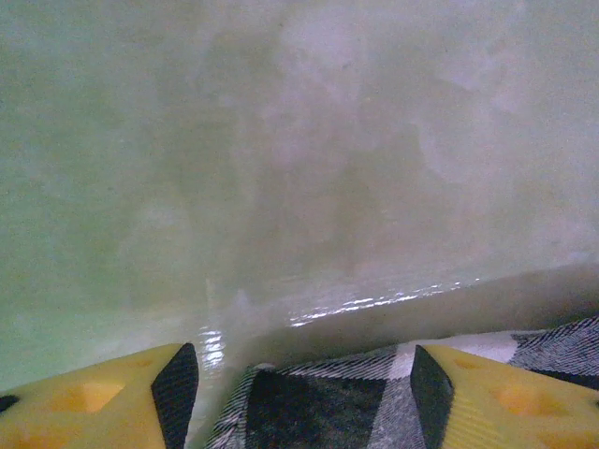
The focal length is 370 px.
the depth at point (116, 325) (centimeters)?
Looks like 10 cm.
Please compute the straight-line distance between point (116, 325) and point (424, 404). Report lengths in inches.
Around 3 in, point to point.
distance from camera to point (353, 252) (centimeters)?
Close to 11 cm.
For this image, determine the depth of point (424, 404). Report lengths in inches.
Point (424, 404) sits about 3 in away.
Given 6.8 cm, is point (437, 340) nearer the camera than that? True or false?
false
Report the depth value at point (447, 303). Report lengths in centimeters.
Depth: 12 cm.
